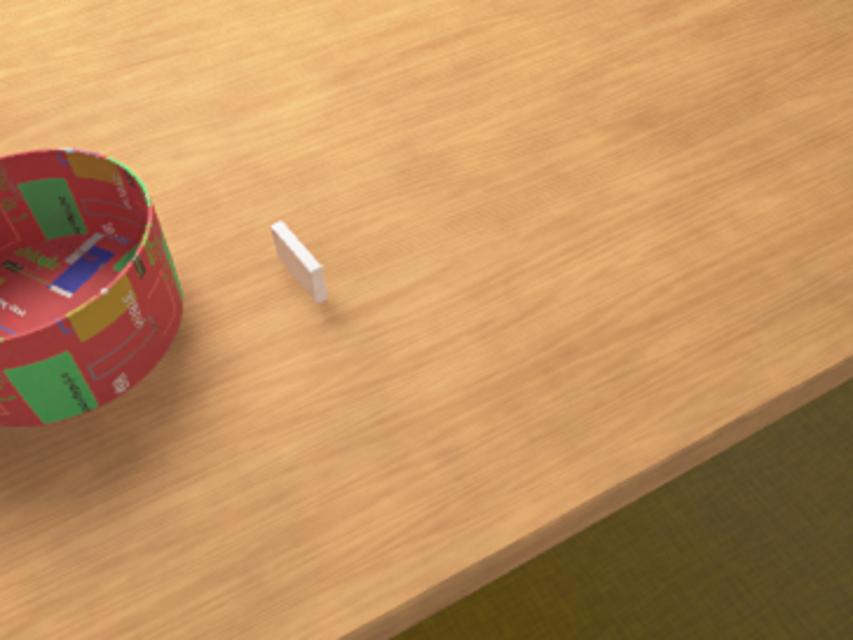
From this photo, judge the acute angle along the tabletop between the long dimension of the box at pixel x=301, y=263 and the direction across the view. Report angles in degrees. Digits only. 55
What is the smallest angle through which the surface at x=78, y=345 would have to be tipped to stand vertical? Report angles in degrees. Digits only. 0
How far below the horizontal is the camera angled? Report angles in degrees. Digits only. 50
